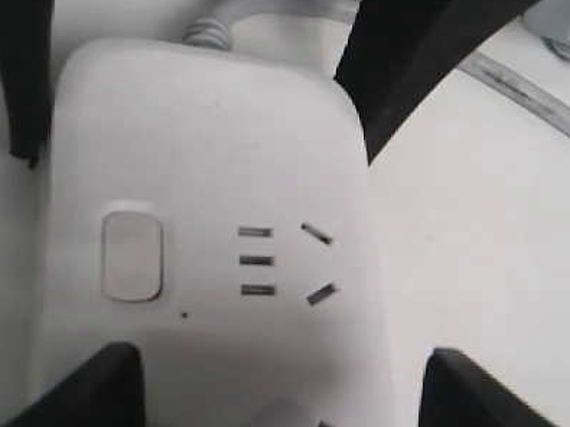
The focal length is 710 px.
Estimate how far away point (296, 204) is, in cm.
16.0
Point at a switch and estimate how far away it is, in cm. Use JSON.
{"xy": [132, 231], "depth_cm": 14.4}
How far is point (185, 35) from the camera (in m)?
0.182
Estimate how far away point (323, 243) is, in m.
0.160
